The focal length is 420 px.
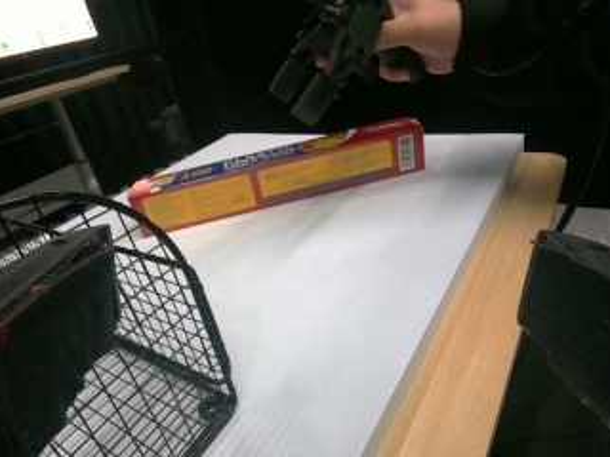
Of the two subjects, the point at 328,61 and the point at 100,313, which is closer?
the point at 100,313

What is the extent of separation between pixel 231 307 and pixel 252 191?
0.17 m

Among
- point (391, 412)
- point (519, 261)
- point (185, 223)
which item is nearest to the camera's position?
point (391, 412)

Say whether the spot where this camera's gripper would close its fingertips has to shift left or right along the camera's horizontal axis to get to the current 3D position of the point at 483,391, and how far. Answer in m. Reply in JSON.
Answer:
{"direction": "right", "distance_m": 0.100}

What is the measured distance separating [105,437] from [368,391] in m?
0.16

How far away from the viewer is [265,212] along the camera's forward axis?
0.48 m

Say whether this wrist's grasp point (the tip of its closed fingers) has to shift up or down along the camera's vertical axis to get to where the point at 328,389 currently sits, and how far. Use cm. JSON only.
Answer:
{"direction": "down", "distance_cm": 8.9}

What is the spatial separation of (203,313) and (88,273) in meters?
0.15

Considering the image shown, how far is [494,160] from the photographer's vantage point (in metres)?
0.49

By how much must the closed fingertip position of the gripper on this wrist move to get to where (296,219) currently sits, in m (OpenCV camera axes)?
(-0.013, -0.017, 0.337)

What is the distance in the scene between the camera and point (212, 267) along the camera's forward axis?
0.39 metres

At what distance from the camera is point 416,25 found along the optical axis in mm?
367

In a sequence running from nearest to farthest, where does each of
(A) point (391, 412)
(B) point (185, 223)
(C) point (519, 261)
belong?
(A) point (391, 412)
(C) point (519, 261)
(B) point (185, 223)

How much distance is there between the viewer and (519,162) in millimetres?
499

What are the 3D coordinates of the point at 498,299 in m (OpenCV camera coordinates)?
(0.139, 0.052, 0.307)

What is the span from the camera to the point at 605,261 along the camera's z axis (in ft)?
0.25

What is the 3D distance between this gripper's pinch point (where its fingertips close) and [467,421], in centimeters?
17.3

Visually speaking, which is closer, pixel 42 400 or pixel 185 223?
pixel 42 400

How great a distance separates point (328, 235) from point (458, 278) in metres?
0.13

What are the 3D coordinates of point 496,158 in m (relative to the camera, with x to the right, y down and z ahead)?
(0.224, -0.082, 0.498)

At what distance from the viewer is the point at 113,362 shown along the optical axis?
297 millimetres

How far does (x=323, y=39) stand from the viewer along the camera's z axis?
1.337 feet

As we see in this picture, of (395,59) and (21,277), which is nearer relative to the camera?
(21,277)

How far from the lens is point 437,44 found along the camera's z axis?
37.8cm

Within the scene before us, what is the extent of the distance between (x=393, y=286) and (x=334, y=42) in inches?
8.42

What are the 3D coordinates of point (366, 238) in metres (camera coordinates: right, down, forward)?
(0.057, 0.010, 0.393)
